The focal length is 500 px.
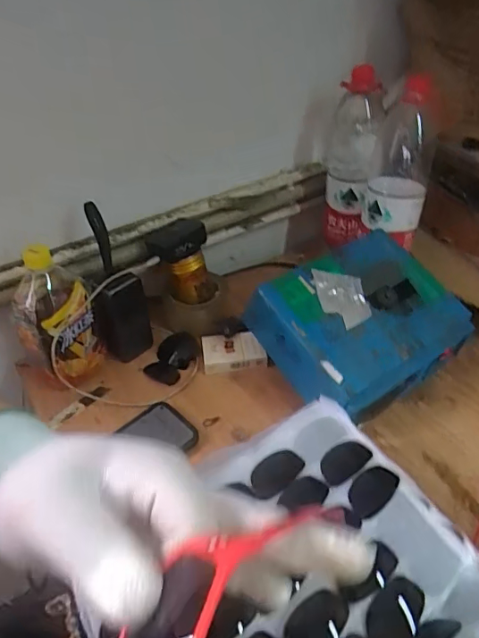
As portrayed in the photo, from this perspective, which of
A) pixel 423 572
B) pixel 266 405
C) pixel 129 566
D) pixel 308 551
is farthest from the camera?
pixel 266 405

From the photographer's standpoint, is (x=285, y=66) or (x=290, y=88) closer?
(x=285, y=66)

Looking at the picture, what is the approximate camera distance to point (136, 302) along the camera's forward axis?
2.201ft

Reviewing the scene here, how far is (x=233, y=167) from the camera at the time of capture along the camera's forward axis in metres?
0.948

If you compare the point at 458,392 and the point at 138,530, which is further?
the point at 458,392

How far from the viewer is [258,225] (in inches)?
33.43

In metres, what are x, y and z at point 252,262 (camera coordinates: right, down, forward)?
(0.023, -0.101, 0.891)

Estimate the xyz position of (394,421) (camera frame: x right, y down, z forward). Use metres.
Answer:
(0.195, 0.129, 0.631)

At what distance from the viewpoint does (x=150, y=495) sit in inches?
7.95

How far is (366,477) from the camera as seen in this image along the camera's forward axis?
0.453 meters

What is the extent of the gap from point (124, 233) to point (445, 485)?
517 mm

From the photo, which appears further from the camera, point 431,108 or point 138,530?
point 431,108

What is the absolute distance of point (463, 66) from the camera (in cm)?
70.3

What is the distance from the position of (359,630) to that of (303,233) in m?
0.691

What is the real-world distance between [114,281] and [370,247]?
1.115 feet

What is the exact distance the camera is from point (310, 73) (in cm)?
66.2

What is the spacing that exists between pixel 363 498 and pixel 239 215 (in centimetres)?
50.3

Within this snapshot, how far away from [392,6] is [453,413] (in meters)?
0.669

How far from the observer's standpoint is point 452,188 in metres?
0.816

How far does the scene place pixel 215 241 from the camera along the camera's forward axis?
824 millimetres

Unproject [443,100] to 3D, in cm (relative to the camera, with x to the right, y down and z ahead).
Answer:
(28.6, -30.6, 70.1)

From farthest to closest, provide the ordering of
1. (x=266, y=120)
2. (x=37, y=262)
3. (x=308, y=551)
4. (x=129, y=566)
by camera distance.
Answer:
(x=266, y=120)
(x=37, y=262)
(x=308, y=551)
(x=129, y=566)
